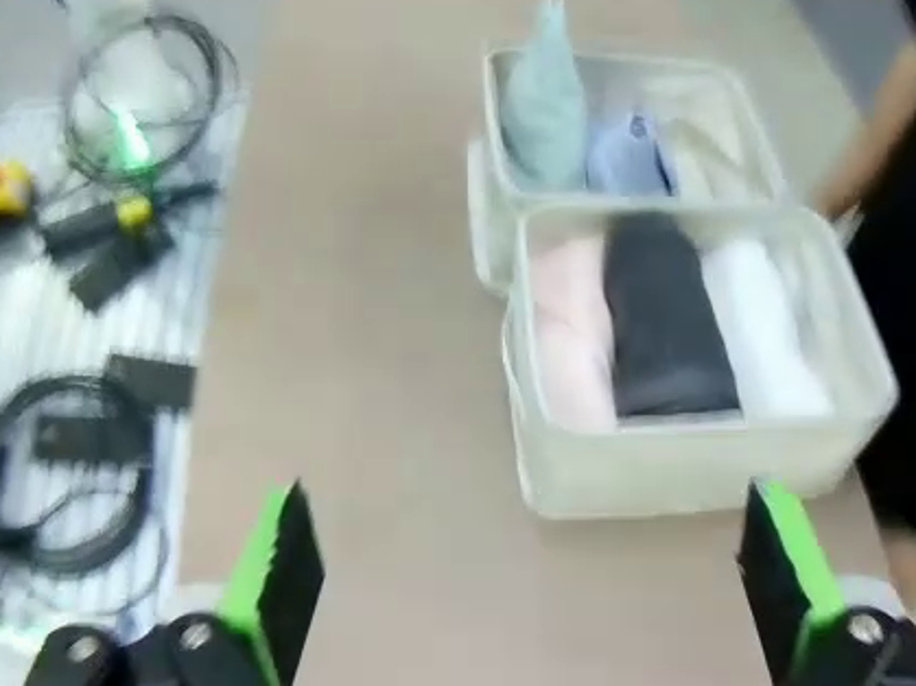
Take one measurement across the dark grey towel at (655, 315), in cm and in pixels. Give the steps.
True span ≈ 7.8 cm
Edge pixels: (613, 319), (711, 310)
Apparent span = √((711 − 613)² + (319 − 310)²) = 98 px
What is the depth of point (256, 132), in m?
0.88
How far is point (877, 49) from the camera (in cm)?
281.6
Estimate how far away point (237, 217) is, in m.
0.80
